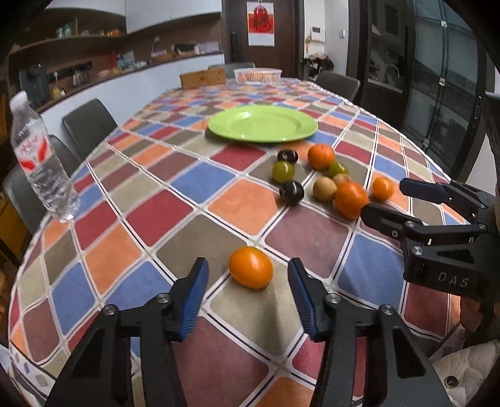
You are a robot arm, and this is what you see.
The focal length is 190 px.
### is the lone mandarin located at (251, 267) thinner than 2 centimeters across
no

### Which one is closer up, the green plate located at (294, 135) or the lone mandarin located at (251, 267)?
the lone mandarin

